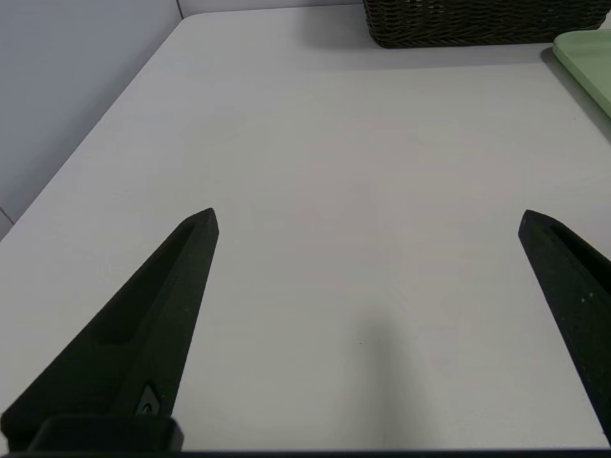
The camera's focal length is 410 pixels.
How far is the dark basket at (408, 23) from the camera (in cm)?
41.2
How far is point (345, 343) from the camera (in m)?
0.20
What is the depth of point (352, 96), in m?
0.37
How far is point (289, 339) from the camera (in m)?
0.20
